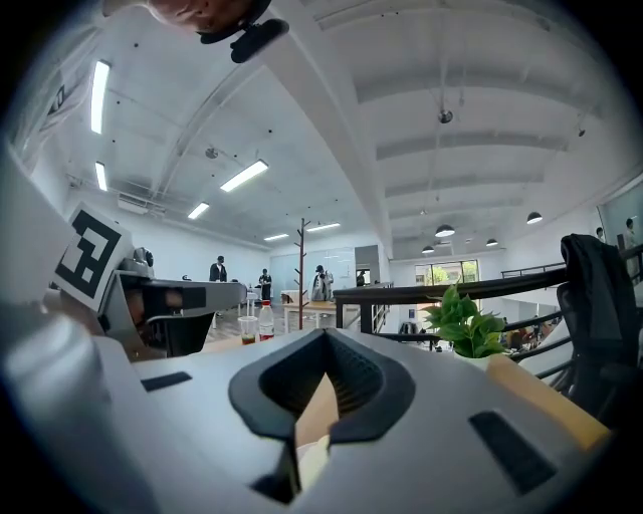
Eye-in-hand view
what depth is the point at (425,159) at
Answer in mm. 2891 mm
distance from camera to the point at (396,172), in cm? 350.0 cm
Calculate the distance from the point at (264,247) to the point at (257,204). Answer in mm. 2214 mm
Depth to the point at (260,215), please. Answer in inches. 225.5 in
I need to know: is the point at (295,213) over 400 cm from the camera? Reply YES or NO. YES
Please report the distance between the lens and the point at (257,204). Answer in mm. 4919 mm
